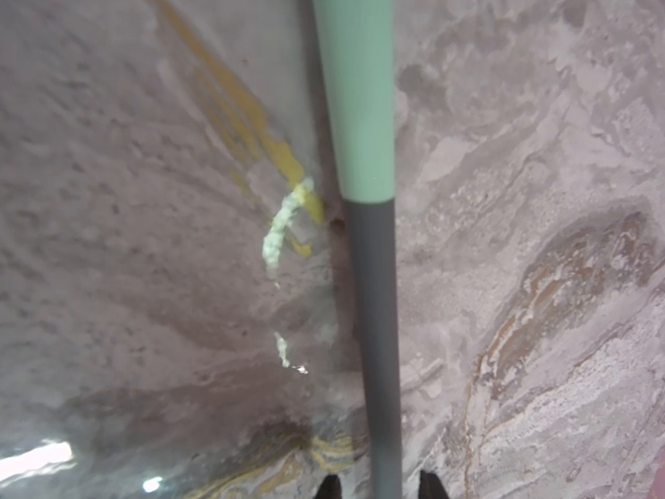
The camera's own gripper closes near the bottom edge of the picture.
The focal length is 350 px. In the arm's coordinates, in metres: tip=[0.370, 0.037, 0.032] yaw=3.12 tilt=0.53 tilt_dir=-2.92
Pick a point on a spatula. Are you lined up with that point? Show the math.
Spatula: pixel (383, 370)
Where the gripper would land: (348, 446)
Offset right in the picture ≈ 0.008 m
Offset up in the picture ≈ 0.028 m
Picture right, in the arm's axes = (cos(yaw), sin(yaw)) = (cos(3.12), sin(3.12)) = (-1.000, 0.022)
Picture up, in the arm's axes = (-sin(yaw), cos(yaw)) = (-0.022, -1.000)
Move = offset right × picture right + offset up × picture up = 0.008 × (-1.000, 0.022) + 0.028 × (-0.022, -1.000) = (-0.009, -0.028) m
Goal = tip + move = (0.370, 0.037) + (-0.009, -0.028) = (0.361, 0.009) m
Length of the move = √((-0.009)² + (-0.028)²) = 0.029 m
Lined up (within 0.02 m)? 0.029 ≥ 0.02, so no
